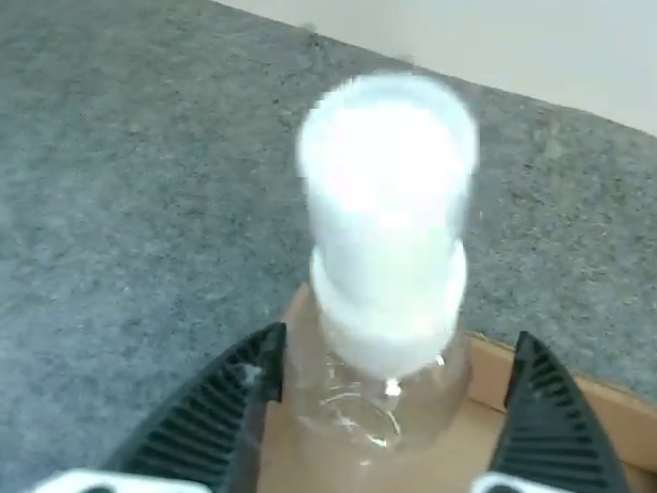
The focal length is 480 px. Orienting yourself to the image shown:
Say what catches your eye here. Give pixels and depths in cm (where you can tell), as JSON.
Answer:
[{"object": "capped bottle", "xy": [383, 399]}, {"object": "cardboard box", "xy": [613, 415], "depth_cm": 14.7}]

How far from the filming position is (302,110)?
0.264 metres

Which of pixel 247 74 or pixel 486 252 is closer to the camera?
pixel 486 252

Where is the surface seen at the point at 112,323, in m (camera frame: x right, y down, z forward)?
(-0.088, 0.031, 0.198)

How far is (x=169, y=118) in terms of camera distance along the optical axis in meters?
0.260

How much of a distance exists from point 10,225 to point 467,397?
0.698ft

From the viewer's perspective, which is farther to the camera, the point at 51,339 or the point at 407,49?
the point at 407,49

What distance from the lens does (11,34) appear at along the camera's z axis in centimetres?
29.8

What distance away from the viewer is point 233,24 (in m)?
0.304

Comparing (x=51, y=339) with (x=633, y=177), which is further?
(x=633, y=177)

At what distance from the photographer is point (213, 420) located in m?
0.091

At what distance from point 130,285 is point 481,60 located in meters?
0.217

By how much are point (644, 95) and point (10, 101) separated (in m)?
0.336

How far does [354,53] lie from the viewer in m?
0.291

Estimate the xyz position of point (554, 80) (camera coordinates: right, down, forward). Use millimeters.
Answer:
(122, -89, 258)

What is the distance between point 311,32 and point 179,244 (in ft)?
0.549

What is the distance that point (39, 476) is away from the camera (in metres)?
0.168

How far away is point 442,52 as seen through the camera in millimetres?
274
